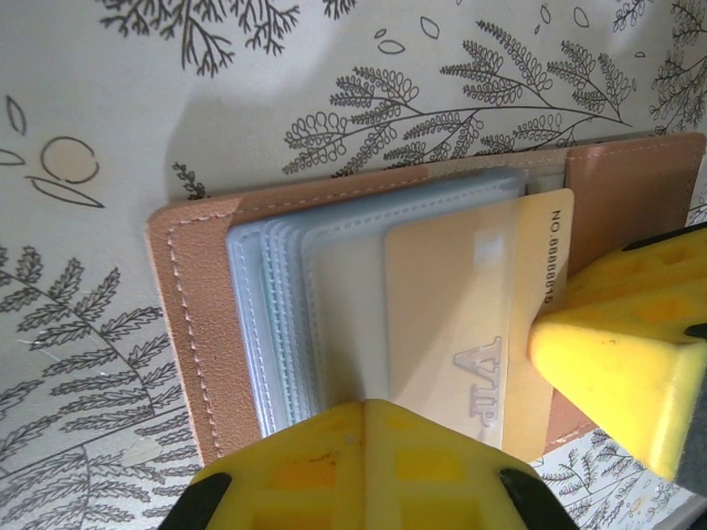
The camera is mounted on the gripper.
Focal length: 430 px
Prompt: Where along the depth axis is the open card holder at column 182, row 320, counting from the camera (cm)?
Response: 7.7 centimetres

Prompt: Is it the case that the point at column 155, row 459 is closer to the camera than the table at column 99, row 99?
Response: nope

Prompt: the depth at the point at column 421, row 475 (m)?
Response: 0.072 metres

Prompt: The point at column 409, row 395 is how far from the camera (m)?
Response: 0.098 metres

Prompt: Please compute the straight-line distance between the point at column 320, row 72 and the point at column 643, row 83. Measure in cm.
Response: 10.6 centimetres

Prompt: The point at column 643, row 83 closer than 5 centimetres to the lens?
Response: nope

